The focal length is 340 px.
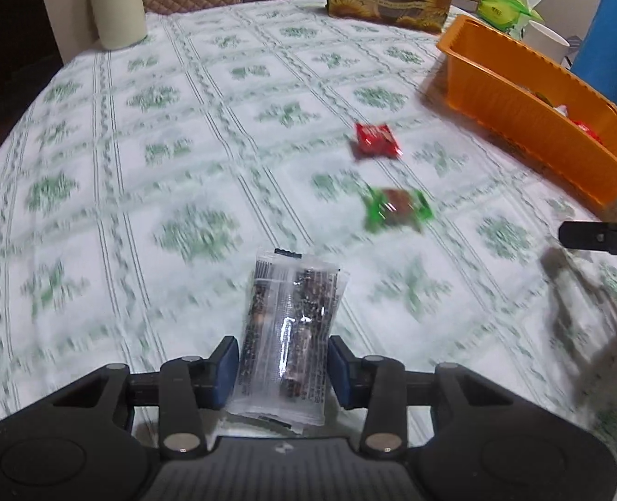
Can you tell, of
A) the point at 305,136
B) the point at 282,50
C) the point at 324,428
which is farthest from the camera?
the point at 282,50

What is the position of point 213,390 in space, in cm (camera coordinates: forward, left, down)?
(9.3, 2.8, 4.1)

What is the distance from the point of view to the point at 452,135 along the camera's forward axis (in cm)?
28.8

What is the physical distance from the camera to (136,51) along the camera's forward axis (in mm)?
338

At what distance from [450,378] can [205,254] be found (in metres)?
0.155

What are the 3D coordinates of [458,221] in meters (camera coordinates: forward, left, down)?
(0.231, -0.109, -0.021)

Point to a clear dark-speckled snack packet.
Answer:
(293, 319)

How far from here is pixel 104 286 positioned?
17.9 centimetres

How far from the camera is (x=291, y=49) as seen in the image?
0.352 m

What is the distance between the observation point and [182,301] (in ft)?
0.591

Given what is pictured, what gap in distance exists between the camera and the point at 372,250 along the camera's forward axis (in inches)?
8.27

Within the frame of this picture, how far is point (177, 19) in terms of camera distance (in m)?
0.399

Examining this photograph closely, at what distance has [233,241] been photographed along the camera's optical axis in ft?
0.669

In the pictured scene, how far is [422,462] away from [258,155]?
0.751 feet

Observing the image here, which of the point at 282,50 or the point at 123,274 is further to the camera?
the point at 282,50

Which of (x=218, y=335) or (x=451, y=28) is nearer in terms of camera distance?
(x=218, y=335)

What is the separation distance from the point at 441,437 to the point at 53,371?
0.194 meters

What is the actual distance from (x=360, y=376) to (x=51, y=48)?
2.989m
